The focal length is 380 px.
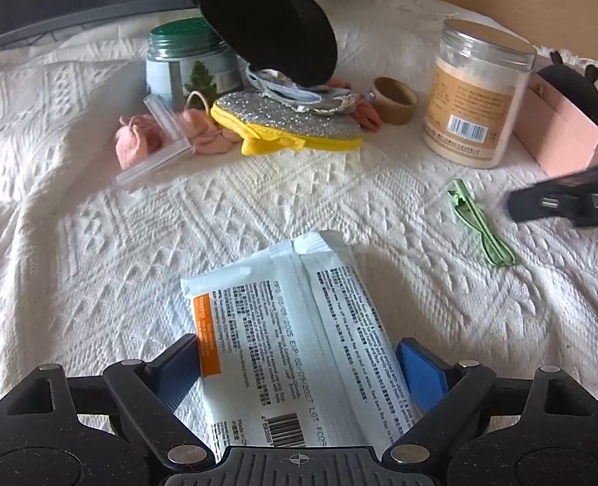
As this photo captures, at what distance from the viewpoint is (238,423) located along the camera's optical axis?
11.7 centimetres

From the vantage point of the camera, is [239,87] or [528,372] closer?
[528,372]

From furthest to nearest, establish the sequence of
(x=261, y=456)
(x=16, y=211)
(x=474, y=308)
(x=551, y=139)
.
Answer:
(x=551, y=139)
(x=16, y=211)
(x=474, y=308)
(x=261, y=456)

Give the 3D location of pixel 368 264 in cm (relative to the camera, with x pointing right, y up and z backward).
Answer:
(3.6, -1.1, -19.3)

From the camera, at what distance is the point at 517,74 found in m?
0.207

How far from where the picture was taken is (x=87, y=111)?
0.816 ft

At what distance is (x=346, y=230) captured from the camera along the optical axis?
209 mm

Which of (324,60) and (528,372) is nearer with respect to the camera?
(528,372)

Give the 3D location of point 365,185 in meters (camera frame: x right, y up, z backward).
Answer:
(0.043, 0.037, -0.240)

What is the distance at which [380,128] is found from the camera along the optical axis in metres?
0.293

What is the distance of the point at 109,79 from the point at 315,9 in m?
0.191

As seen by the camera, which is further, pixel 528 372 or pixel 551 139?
pixel 551 139

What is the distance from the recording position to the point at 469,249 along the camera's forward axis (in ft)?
0.667

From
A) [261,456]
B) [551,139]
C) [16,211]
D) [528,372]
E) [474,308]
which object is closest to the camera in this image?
[261,456]

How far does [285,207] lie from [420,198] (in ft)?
0.287

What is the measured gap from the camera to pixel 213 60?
259mm

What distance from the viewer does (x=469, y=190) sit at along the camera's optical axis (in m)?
0.244

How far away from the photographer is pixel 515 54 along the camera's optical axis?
19.8 centimetres

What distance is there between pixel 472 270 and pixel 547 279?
53 millimetres

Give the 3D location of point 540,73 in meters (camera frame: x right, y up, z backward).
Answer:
(0.247, 0.175, -0.296)

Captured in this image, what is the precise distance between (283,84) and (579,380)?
25.7cm

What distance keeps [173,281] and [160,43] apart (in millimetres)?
189

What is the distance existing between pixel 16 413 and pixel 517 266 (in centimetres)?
23.7
